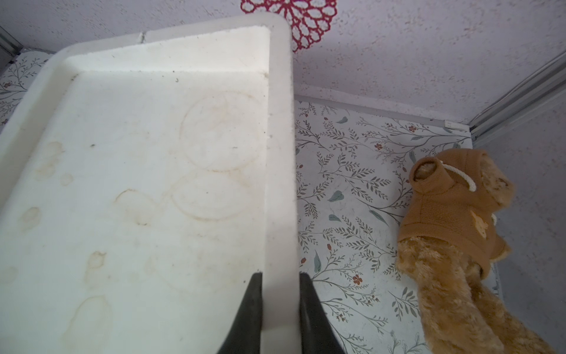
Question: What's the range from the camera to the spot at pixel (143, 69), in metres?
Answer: 0.159 metres.

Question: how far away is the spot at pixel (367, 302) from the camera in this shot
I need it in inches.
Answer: 12.5 inches.

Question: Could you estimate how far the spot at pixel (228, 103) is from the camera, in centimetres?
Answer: 14.4 centimetres.

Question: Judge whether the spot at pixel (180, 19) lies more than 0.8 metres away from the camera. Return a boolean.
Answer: False

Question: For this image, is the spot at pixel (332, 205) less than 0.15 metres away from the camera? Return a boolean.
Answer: False

